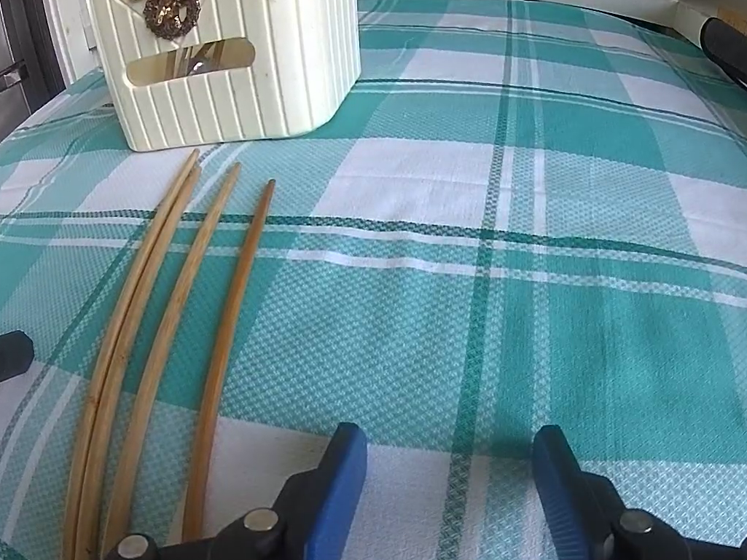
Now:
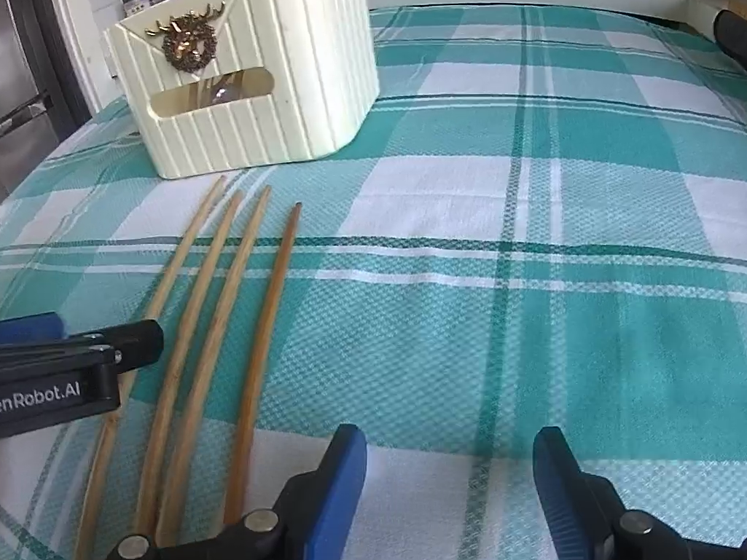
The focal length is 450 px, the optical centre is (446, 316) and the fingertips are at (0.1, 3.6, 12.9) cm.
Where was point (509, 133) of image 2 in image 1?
[492, 122]
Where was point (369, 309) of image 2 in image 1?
[342, 293]
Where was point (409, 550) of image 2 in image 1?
[383, 552]
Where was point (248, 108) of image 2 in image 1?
[225, 80]
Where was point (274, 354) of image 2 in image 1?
[241, 336]
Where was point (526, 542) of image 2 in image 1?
[508, 545]
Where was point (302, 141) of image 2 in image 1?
[278, 118]
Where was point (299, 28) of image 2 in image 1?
[286, 0]
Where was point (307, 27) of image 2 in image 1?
out of view
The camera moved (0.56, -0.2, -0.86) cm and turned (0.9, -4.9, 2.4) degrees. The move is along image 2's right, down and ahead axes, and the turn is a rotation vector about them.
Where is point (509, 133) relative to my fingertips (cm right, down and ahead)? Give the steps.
Match in image 1: (492, 122)
Lens distortion: too large to triangulate
Depth by eye ≈ 25.8 cm
Right of the camera ≈ 3.8 cm
Down from the camera ≈ -11.3 cm
Offset = (right, down, depth) - fingertips = (3.8, -11.3, 25.8) - (0.1, 3.6, 12.9) = (3.7, -14.9, 12.9) cm
Between the fingers? no
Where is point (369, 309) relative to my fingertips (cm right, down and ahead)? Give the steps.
Match in image 1: (342, 293)
Lens distortion: small
With the camera's turn undone = (342, 293) rotated by (-0.9, 4.9, -2.4) degrees = (381, 304)
Shift in x = 381 - 369 = 12 px
Pixels from centre = 381 - 446 = -65 px
Depth = (focal length * move right - pixels from centre * move ahead) / shift = (450 * 0.56 - (-65) * (-0.86)) / 12 = (252 - 55.9) / 12 = 196.1 / 12 = 16.3 cm
Right of the camera = (x - centre x) * depth / focal length = (369 - 446) * 16.3 / 450 = -2.8 cm
Down from the camera = (y - centre y) * depth / focal length = (309 - 316) * 16.3 / 450 = -0.3 cm
Offset = (right, down, depth) - fingertips = (-2.8, -0.3, 16.3) - (0.1, 3.6, 12.9) = (-2.9, -3.9, 3.4) cm
Between the fingers? no
